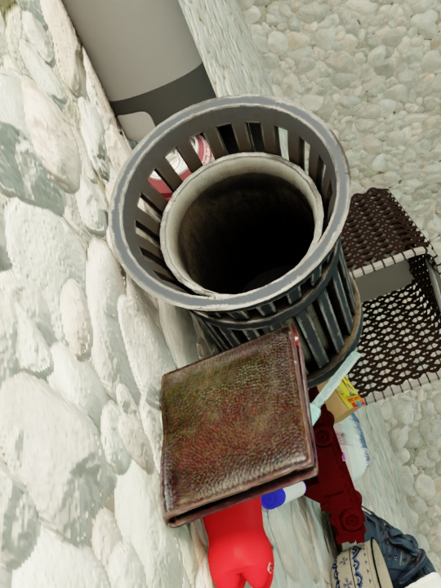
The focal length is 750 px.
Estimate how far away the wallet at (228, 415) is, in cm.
46.9
